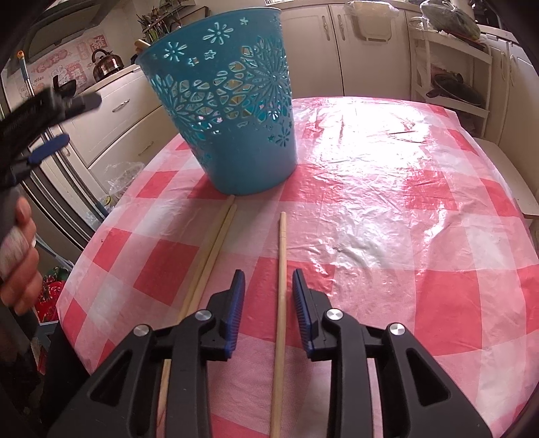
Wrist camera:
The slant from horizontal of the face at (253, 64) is 84°.
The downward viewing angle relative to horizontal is 47°.
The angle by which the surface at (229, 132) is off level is 83°.
